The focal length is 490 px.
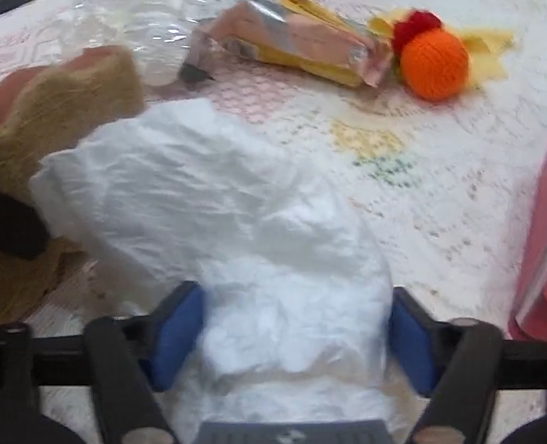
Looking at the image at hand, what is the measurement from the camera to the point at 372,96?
0.899 ft

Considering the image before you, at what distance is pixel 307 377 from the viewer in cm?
11.0

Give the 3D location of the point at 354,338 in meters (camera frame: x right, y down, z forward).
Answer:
(0.018, 0.027, 0.111)

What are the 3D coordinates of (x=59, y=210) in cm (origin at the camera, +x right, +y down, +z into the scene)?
(-6.7, -0.3, 14.6)

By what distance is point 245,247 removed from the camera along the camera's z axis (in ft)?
0.424

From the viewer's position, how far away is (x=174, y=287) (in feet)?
0.424

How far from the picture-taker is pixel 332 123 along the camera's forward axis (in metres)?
0.256

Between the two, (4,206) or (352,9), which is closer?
(4,206)

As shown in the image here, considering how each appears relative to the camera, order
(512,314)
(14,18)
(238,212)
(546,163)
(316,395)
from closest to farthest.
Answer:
(316,395) → (238,212) → (512,314) → (546,163) → (14,18)

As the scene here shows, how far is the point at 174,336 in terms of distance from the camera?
101mm

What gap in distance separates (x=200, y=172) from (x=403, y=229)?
103 mm

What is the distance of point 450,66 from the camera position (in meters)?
0.249

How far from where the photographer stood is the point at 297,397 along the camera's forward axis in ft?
0.354

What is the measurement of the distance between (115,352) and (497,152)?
219 millimetres

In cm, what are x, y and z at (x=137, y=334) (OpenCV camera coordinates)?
(-2.7, 2.2, 9.3)

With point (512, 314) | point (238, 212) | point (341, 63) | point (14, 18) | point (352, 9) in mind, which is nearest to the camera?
point (238, 212)

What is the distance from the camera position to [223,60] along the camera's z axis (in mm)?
305

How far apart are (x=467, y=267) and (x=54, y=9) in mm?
425

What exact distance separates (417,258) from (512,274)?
0.129ft

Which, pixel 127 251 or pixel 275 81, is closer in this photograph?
pixel 127 251

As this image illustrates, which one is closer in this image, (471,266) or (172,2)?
(471,266)
